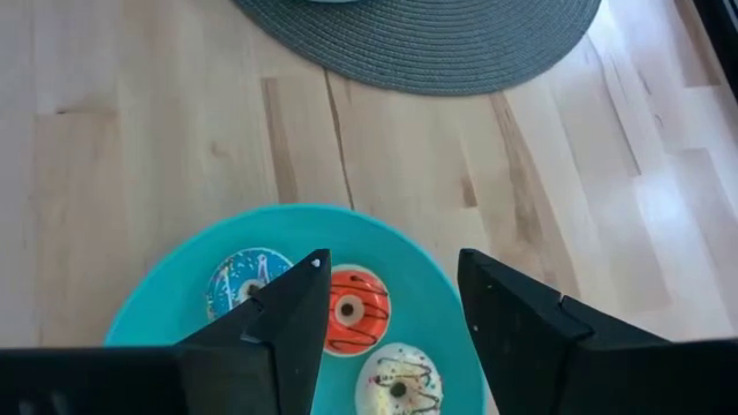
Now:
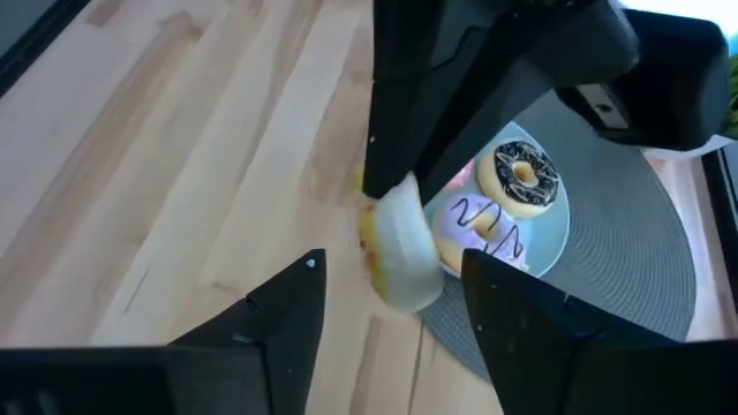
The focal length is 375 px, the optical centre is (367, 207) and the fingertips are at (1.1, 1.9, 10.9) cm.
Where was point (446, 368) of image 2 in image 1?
[367, 99]
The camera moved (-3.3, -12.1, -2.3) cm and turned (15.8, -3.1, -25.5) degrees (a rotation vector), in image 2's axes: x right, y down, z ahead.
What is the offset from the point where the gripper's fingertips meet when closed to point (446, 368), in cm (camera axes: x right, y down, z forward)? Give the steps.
Match in image 1: (367, 99)
Lens distortion: small
Corrected for the turn = (367, 99) rotated by (-15.8, 3.1, 25.5) degrees = (409, 216)
Shift in y = 216 - 368 = -152 px
Pixels from centre = 216 - 207 = 9 px
Depth = (focal length × move down - pixels from centre × move ahead) / shift = (375 × (-12.1) - 9 × (-2.3)) / (-152) = (-4537.5 - (-20.7)) / (-152) = -4516.8 / (-152) = 29.7 cm
Right of the camera ≈ 6.4 cm
Down from the camera ≈ 12.9 cm
From the fingertips = (right, down, depth) - fingertips = (6.4, 12.9, 29.7) - (1.1, 1.9, 10.9) = (5.3, 11.0, 18.8) cm
Between the fingers? no
